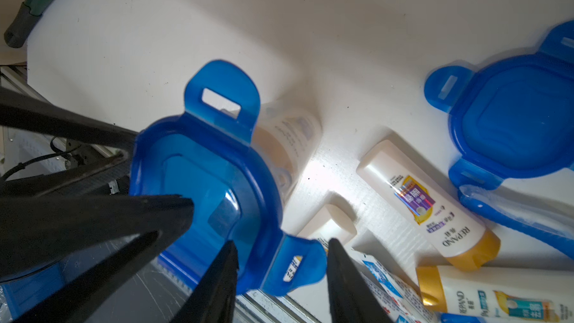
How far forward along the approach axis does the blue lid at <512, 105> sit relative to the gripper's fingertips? The blue lid at <512, 105>: 8.9 centimeters.
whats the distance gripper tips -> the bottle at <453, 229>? Close to 16.3 centimeters.
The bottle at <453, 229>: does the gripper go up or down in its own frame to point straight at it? The gripper should go down.
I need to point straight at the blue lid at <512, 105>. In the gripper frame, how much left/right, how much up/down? It's 17.3 centimeters right and 3.2 centimeters up.
